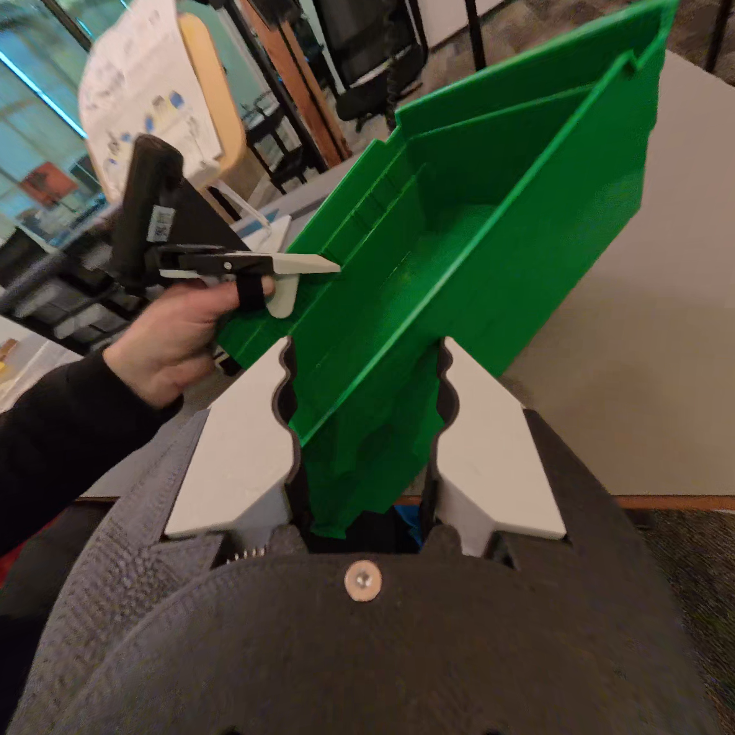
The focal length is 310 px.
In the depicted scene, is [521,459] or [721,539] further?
[721,539]

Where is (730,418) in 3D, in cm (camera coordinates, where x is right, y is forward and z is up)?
(19.9, 16.9, -2.8)

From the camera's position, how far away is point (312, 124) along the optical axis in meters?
2.486

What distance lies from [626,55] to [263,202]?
389.9 centimetres

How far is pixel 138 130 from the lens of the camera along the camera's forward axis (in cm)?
55.8

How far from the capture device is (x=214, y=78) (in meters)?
0.492

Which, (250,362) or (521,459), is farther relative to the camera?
(250,362)

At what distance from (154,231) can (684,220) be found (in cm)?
43.3

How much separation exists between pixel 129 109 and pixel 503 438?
0.821 metres

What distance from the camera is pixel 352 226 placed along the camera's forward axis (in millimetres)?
300

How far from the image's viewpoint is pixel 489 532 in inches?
2.49

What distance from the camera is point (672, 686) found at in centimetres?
4.3

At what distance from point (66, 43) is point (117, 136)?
20.872 ft

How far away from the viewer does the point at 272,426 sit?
0.084m

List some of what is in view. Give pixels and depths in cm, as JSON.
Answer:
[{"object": "grey tabletop", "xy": [636, 318], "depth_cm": 22.2}]

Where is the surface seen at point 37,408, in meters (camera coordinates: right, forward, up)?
(-0.278, 0.260, -0.035)

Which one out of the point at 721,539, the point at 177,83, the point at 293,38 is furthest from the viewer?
the point at 293,38

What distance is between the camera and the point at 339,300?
0.318 m
